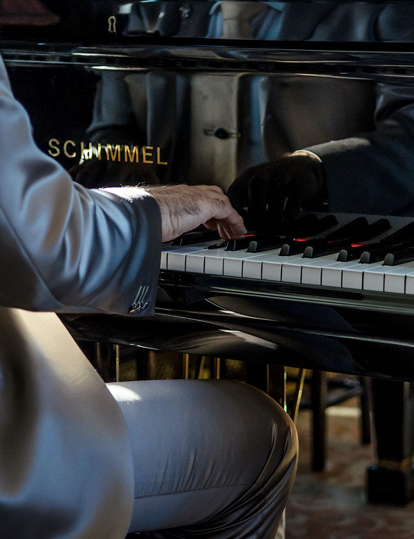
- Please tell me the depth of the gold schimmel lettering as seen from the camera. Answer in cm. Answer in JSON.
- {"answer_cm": 126.9}
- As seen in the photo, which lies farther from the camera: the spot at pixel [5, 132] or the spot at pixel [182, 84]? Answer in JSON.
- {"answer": "spot at pixel [182, 84]"}
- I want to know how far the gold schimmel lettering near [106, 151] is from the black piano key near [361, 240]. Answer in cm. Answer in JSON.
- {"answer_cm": 31.5}
